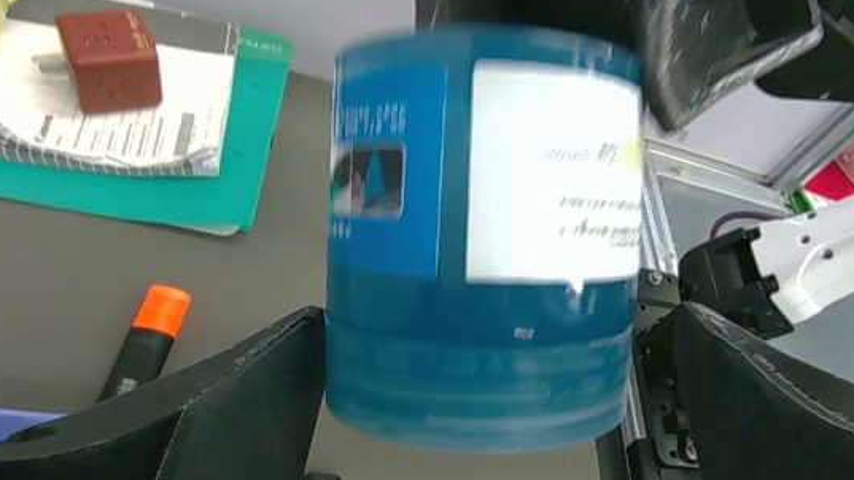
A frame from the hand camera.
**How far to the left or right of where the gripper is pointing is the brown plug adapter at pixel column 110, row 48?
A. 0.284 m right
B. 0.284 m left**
B

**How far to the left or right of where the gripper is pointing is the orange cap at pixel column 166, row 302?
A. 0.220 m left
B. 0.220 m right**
A

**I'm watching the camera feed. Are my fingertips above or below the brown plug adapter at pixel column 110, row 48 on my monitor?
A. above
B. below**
B

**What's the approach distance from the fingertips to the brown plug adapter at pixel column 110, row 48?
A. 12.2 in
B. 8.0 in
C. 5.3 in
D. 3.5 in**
A

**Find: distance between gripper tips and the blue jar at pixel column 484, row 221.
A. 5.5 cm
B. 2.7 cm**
A

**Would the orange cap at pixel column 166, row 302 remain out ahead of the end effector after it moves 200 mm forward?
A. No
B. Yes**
A

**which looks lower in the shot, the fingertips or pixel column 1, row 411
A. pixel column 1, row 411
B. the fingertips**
A

